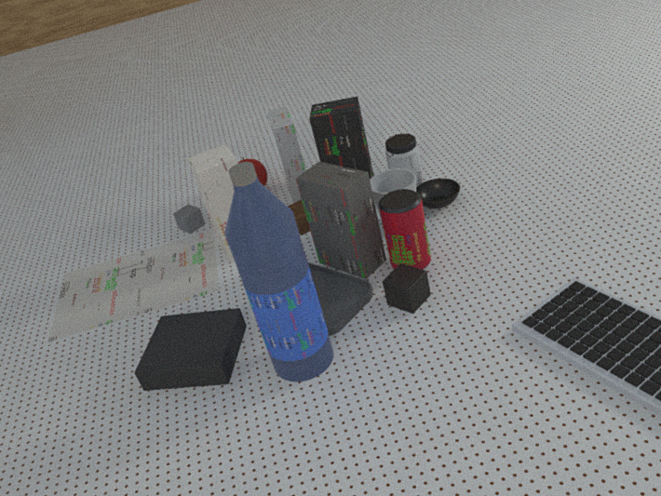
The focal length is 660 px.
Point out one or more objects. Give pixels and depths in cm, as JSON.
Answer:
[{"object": "box", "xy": [288, 148], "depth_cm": 124.6}, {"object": "block", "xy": [189, 219], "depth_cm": 129.0}]

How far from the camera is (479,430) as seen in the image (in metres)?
0.776

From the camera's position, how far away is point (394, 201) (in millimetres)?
1001

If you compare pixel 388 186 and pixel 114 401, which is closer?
pixel 114 401

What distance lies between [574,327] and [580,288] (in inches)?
3.06

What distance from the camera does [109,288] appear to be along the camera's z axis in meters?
1.205

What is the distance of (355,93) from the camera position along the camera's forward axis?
1.720m

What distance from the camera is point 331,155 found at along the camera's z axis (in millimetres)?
1243

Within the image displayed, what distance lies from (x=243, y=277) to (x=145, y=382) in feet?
0.827

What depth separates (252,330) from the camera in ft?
3.334

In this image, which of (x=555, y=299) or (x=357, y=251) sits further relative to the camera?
(x=357, y=251)

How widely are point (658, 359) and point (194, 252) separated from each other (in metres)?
0.802

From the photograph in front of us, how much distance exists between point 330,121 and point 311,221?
0.233 metres

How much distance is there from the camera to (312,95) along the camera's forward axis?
177.6 centimetres

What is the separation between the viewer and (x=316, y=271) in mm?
1103

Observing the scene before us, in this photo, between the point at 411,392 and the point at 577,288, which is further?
the point at 577,288

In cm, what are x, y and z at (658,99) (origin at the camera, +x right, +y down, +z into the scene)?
(66.9, -30.4, 134.0)

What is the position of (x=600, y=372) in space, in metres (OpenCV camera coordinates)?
(0.323, 0.149, 0.789)
